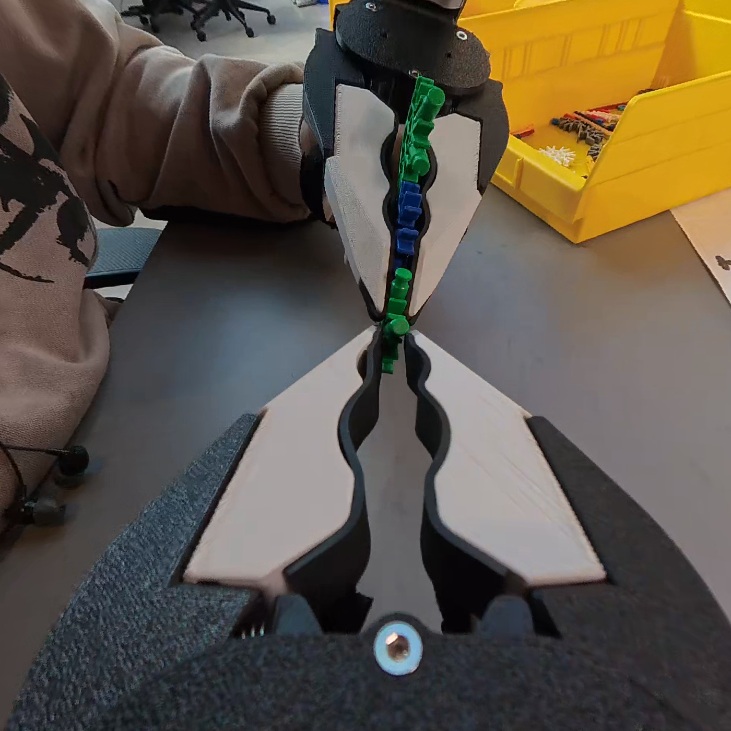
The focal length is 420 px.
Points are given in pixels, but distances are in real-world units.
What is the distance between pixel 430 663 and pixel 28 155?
330 millimetres

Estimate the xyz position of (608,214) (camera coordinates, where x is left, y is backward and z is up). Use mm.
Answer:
(-179, -297, 109)

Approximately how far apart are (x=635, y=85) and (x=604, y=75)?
51 mm

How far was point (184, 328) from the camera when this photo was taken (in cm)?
29.5

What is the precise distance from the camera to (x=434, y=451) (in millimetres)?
104

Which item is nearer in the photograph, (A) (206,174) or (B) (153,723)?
(B) (153,723)

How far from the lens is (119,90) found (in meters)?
0.321

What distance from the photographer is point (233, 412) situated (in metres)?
0.244

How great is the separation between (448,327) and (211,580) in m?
0.227

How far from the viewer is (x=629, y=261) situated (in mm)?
293

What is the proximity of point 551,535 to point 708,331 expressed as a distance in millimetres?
257

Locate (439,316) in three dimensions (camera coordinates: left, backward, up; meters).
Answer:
(-0.050, -0.277, 0.031)

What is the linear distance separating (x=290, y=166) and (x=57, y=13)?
0.167 meters

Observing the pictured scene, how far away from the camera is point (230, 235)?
36.7 centimetres

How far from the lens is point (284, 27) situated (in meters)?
3.690

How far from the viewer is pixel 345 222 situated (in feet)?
0.529

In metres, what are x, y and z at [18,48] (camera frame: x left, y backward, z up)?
(0.212, -0.285, 0.194)

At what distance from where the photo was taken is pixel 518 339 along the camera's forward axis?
0.841 ft

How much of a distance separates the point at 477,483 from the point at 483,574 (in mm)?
17
